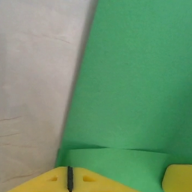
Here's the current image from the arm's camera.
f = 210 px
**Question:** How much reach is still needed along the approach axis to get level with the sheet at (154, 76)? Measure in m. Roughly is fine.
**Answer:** Estimated 0.04 m.

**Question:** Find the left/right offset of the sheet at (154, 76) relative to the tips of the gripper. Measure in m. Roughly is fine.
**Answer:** I'd say 0.04 m right.

